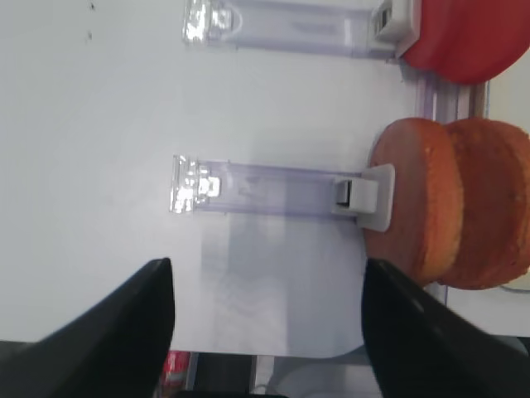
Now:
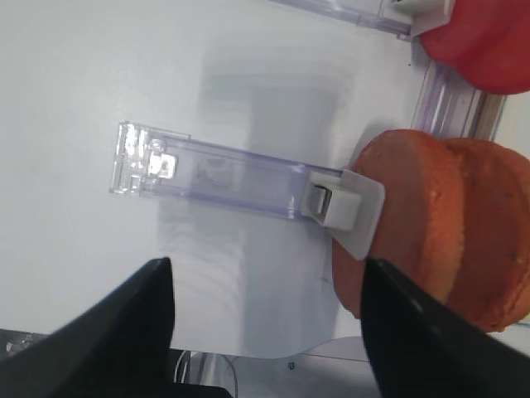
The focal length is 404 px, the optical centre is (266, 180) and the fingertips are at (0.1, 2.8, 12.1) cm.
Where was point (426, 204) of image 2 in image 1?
[424, 160]
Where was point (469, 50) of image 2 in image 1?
[439, 50]
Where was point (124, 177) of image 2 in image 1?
[179, 199]
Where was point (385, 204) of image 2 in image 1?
[396, 178]
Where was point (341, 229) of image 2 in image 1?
[365, 212]
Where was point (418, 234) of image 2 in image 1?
[422, 185]
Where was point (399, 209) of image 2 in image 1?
[406, 175]
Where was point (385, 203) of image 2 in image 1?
[396, 178]
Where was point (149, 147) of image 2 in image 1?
[197, 172]
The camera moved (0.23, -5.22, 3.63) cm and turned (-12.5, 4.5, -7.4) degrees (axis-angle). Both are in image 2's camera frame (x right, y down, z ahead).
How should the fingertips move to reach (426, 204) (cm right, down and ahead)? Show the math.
In image 1: (424, 160)
Lens distortion: small
With the camera's turn undone = (424, 160) rotated by (12.5, -4.5, 7.4) degrees = (399, 90)
Disparity in y = 90 - 204 = -114 px
Pixels from centre = 90 - 180 = -90 px
Depth = (focal length × move down - pixels from centre × move ahead) / disparity = (404 × (-5.22) - (-90) × 3.63) / (-114) = (-2108.88 - (-326.7)) / (-114) = -1782.18 / (-114) = 15.6 cm
Right of the camera = (x - centre x) × depth / focal length = (426 - 266) × 15.6 / 404 = 6.2 cm
Down from the camera = (y - centre y) × depth / focal length = (204 - 180) × 15.6 / 404 = 0.9 cm
Offset = (right, down, depth) - fingertips = (6.2, 0.9, 15.6) - (0.1, 2.8, 12.1) = (6.1, -1.9, 3.5) cm
Between the fingers? no
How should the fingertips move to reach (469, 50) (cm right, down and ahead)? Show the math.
In image 1: (439, 50)
Lens distortion: small
With the camera's turn undone = (439, 50) rotated by (12.5, -4.5, 7.4) degrees = (439, -26)
Disparity in y = -26 - 50 = -76 px
Pixels from centre = -26 - 180 = -206 px
Depth = (focal length × move down - pixels from centre × move ahead) / disparity = (404 × (-5.22) - (-206) × 3.63) / (-76) = (-2108.88 - (-747.78)) / (-76) = -1361.1 / (-76) = 17.9 cm
Right of the camera = (x - centre x) × depth / focal length = (469 - 266) × 17.9 / 404 = 9.0 cm
Down from the camera = (y - centre y) × depth / focal length = (50 - 180) × 17.9 / 404 = -5.8 cm
Offset = (right, down, depth) - fingertips = (9.0, -5.8, 17.9) - (0.1, 2.8, 12.1) = (8.9, -8.6, 5.8) cm
Between the fingers? no
